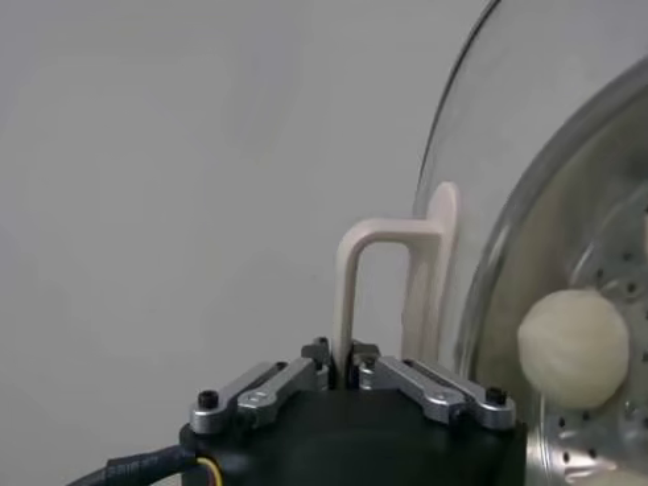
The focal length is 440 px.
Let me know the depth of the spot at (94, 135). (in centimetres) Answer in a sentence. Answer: The spot at (94, 135) has a depth from the camera of 51.7 cm.
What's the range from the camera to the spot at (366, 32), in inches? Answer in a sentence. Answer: Relative to the camera, the spot at (366, 32) sits at a depth of 20.2 in.
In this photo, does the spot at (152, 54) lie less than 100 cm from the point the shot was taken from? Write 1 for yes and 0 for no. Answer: 1
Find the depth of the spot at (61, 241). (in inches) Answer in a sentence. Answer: Looking through the camera, the spot at (61, 241) is about 21.0 in away.
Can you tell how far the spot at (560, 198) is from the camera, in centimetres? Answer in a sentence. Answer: From where the picture was taken, the spot at (560, 198) is about 30.3 cm away.
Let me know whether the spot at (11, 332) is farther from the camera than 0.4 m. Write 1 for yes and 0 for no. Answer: 1
